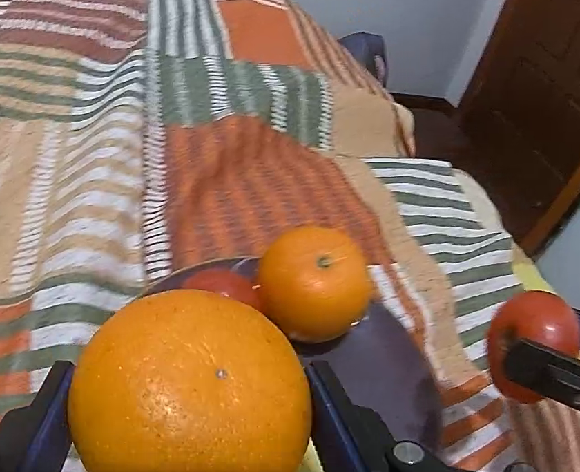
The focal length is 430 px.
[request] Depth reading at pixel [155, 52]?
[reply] 0.414 metres
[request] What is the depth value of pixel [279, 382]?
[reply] 0.095 metres
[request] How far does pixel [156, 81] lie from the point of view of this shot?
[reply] 0.387 metres
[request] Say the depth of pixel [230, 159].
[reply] 0.349 metres
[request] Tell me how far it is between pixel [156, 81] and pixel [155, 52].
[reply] 0.055 metres
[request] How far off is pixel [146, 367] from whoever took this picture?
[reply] 0.082 metres
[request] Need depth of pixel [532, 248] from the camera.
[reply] 1.261 metres
